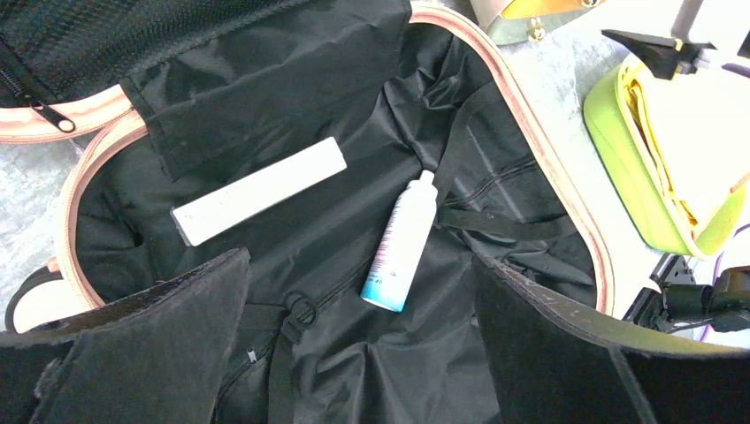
gap fingertips the bottle: 10.3 inches
